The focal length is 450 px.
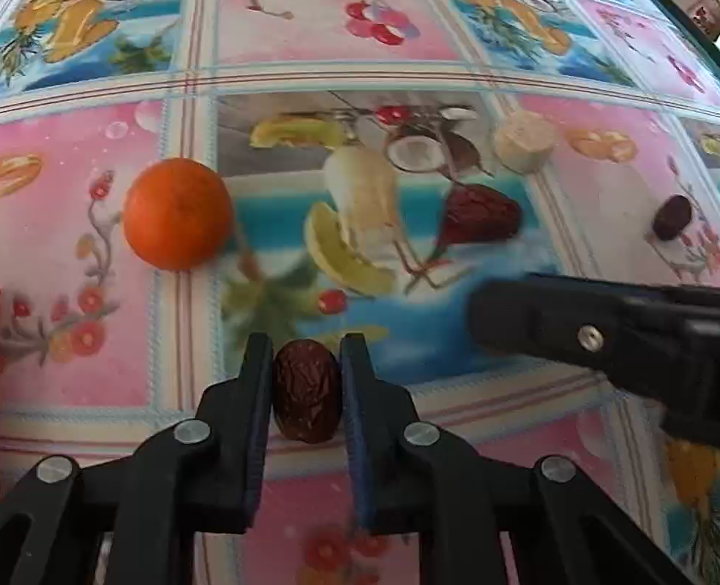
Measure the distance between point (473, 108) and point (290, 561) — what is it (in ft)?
0.623

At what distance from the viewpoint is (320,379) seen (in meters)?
0.110

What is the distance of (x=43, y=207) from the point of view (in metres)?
0.133

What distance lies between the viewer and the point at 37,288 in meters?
0.121

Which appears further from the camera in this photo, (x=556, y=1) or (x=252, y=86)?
(x=556, y=1)

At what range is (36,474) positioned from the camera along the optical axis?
59mm

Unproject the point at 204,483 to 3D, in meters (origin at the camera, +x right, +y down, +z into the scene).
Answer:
(-0.026, 0.034, 0.071)

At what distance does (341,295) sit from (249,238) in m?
0.036

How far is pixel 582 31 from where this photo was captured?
0.258m

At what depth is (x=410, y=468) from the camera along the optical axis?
78 millimetres

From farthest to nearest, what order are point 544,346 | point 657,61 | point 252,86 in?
point 657,61
point 252,86
point 544,346

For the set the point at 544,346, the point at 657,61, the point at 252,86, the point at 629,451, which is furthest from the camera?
the point at 657,61

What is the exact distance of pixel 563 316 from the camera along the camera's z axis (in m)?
0.099

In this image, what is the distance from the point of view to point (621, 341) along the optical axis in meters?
0.084

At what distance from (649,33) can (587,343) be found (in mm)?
380

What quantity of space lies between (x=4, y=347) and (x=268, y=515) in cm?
9.7

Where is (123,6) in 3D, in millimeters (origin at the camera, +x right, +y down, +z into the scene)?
(-131, -159, 189)

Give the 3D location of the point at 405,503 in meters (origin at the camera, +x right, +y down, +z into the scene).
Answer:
(0.009, 0.036, 0.071)

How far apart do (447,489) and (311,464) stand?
5.7cm

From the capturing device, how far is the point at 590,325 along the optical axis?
0.305ft

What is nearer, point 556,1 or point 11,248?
point 11,248

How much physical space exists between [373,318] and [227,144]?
8.5 cm

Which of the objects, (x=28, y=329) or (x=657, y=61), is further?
(x=657, y=61)
